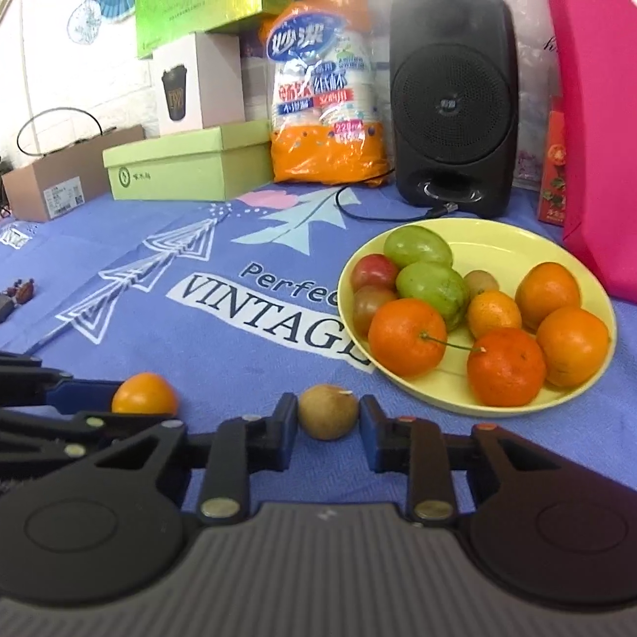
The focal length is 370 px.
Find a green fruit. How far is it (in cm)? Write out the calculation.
Position in the image: (435, 284)
Edges: (405, 267), (466, 311)
Size in the image = sqrt((466 - 405)^2 + (311 - 267)^2) = 75 px
Real size: about 4.4 cm
Depth = focal length * real size / size in the image = 370 * 4.4 / 75 = 21.7 cm
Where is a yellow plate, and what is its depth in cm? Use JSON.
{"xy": [506, 251], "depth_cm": 27.0}
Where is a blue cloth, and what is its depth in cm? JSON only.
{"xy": [214, 297], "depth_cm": 26.1}
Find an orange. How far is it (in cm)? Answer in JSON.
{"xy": [574, 339], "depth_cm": 15.2}
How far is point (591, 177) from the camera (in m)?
0.19
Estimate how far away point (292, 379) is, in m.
0.20
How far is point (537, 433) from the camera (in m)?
0.15
